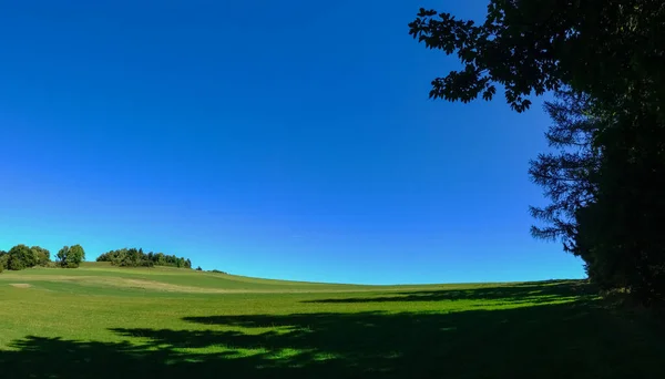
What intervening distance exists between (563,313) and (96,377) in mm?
16774

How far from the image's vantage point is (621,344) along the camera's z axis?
1081cm

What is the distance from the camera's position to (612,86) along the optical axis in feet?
25.6

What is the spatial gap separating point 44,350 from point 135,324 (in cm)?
854

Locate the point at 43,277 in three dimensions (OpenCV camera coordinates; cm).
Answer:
(-4369, 1333, 6412)

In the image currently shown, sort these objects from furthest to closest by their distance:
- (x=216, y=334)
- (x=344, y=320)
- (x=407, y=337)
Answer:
(x=344, y=320) → (x=216, y=334) → (x=407, y=337)

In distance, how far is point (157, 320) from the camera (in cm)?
2338

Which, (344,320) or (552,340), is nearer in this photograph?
(552,340)

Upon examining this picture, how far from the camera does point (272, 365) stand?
1138 cm

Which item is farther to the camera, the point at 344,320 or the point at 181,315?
the point at 181,315

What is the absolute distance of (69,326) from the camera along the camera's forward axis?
760 inches

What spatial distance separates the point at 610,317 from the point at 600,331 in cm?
261

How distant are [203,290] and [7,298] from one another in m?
33.9

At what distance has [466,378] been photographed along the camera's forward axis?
29.5 ft

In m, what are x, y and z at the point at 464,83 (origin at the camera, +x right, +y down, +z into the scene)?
(2.64, -2.11, 8.45)

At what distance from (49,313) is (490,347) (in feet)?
80.5

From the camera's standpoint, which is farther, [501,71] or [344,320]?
[344,320]

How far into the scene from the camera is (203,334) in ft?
58.5

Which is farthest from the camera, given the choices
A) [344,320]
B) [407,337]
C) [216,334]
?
[344,320]

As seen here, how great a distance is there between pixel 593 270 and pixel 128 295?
49.7 m

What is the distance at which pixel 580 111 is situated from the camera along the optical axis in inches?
963

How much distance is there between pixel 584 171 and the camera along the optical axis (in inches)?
887

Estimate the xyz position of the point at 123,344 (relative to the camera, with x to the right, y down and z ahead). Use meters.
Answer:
(-7.33, 5.42, 14.86)
